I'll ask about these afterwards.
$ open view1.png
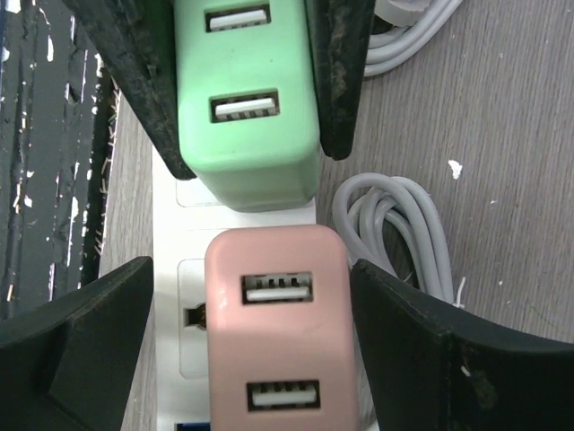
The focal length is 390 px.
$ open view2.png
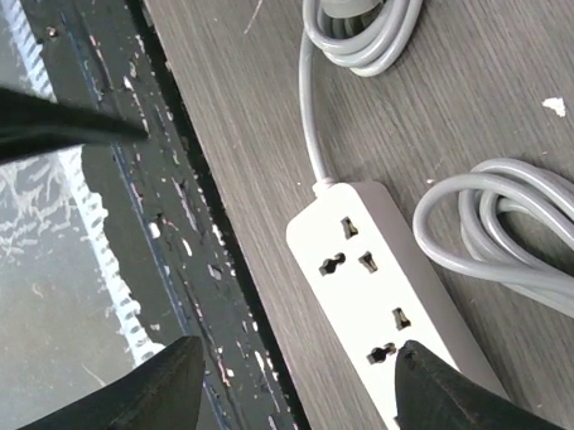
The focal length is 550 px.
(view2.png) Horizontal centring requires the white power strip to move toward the left.
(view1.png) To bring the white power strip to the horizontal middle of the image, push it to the right.
